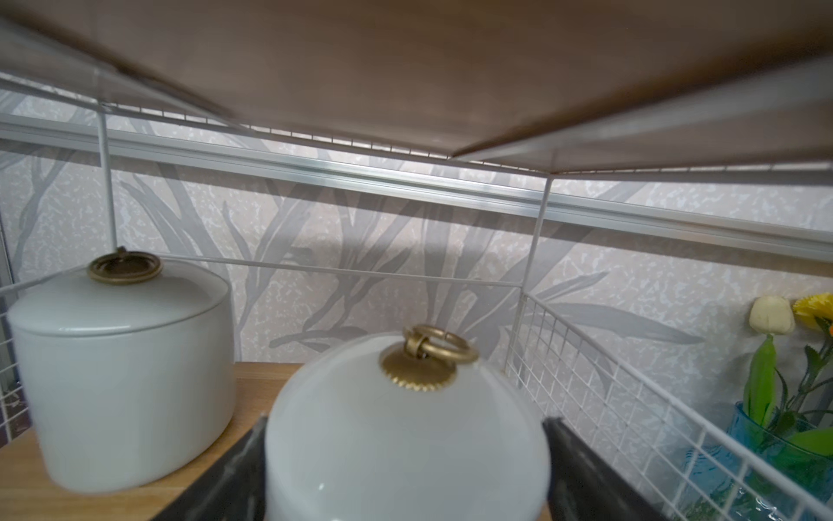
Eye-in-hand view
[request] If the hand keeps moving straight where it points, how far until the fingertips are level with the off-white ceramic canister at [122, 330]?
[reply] 3 centimetres
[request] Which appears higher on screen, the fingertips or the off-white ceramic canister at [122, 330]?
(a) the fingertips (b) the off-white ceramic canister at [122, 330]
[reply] b
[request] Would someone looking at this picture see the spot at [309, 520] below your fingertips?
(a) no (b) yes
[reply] b
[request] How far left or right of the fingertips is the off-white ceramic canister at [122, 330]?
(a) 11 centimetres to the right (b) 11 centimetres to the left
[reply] b
